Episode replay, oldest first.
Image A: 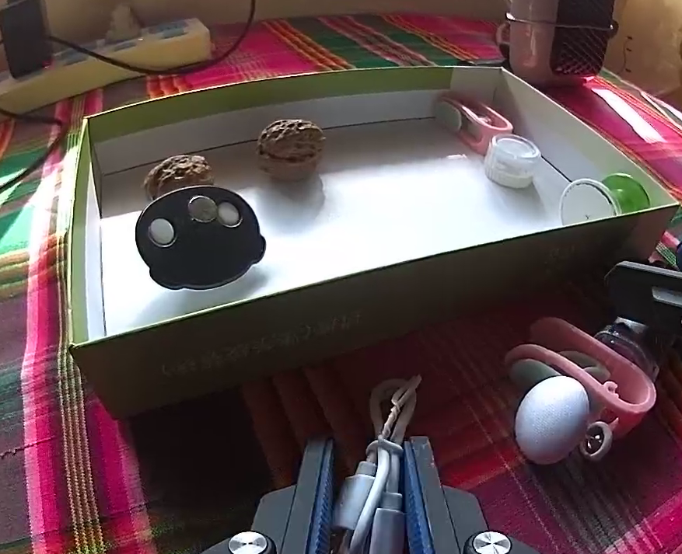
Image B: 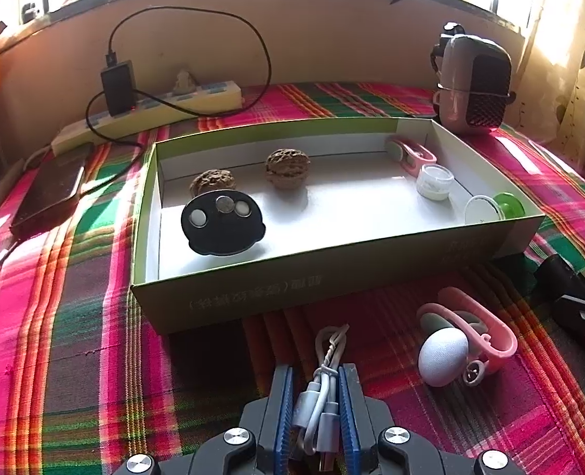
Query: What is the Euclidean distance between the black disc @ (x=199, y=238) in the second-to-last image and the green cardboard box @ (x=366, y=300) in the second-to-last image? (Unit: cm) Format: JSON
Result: {"answer_cm": 6.5}
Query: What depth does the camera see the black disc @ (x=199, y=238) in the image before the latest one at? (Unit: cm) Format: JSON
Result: {"answer_cm": 16.1}
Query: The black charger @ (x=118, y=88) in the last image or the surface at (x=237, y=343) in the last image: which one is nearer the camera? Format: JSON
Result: {"answer": "surface at (x=237, y=343) in the last image"}
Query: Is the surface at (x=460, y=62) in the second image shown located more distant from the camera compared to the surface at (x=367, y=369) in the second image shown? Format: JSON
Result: {"answer": true}
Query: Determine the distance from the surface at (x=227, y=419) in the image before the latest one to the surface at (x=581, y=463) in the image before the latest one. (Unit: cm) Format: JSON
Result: {"answer_cm": 10.8}
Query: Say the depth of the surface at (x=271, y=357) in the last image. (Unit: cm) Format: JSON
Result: {"answer_cm": 13.1}
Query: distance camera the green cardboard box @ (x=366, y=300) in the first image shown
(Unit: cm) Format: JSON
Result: {"answer_cm": 13.5}
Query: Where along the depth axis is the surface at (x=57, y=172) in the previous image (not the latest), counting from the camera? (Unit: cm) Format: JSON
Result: {"answer_cm": 23.3}
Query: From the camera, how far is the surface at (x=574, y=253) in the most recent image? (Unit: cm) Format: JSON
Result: {"answer_cm": 18.9}
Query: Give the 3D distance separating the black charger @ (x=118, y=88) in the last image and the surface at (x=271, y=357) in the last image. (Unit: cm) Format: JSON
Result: {"answer_cm": 38.1}
